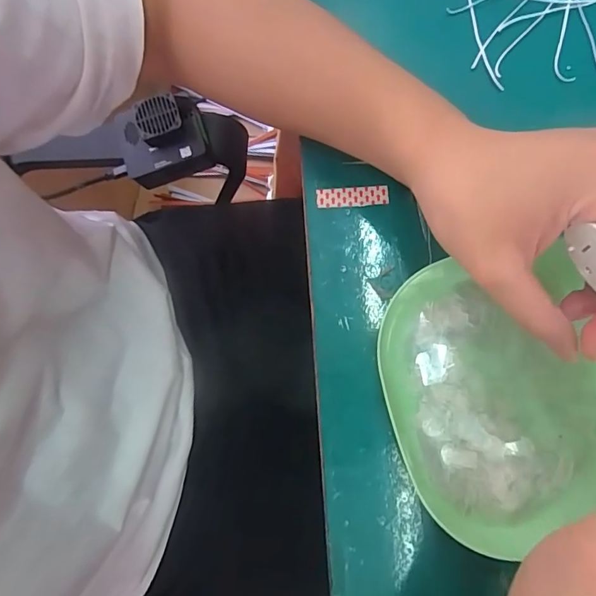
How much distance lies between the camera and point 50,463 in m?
0.350

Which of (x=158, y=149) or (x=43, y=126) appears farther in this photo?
(x=158, y=149)

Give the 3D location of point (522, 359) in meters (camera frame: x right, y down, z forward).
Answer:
(0.124, 0.032, 0.236)

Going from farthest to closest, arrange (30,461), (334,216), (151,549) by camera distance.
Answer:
(151,549), (30,461), (334,216)

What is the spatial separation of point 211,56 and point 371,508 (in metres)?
0.270

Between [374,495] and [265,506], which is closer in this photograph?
[374,495]

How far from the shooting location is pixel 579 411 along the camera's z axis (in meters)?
0.229

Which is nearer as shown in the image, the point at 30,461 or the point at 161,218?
the point at 30,461

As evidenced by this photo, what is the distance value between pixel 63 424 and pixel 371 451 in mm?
237

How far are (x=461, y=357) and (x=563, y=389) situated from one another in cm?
5.7

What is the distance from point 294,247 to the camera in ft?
1.672

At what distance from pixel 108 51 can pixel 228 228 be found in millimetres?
269

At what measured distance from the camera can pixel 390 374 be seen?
0.800 feet

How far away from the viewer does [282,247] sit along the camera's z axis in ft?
1.676

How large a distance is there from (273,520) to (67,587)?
24.9 cm

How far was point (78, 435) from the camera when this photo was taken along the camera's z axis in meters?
0.368

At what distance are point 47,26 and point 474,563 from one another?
349 mm

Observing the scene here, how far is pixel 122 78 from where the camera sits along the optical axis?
28.1 centimetres

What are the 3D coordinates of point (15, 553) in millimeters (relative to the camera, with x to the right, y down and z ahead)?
(-164, 149, 316)

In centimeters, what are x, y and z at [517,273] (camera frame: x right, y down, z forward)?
(9.1, -1.1, 17.3)

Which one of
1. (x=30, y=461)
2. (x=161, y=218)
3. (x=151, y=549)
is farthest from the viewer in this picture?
(x=161, y=218)

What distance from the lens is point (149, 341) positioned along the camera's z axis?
42.0cm

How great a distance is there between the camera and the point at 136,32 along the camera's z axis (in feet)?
0.856
